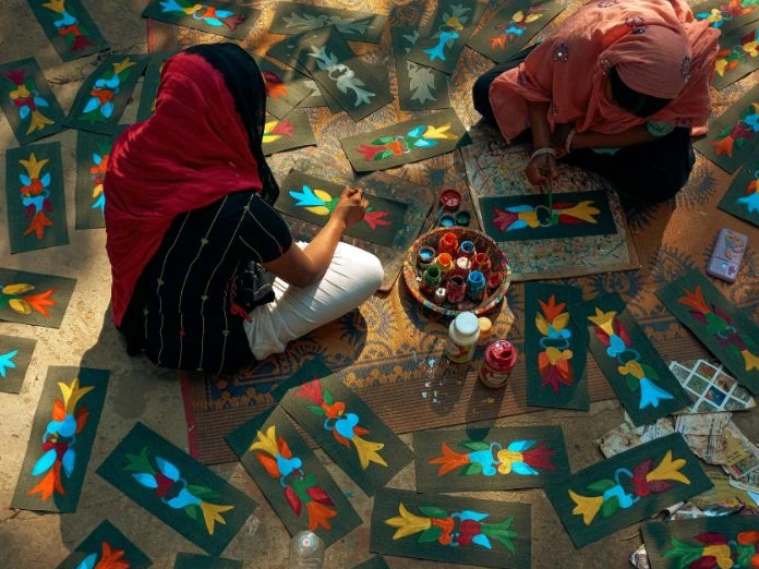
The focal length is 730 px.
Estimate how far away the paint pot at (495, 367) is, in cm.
300.2
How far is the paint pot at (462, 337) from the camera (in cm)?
303.3
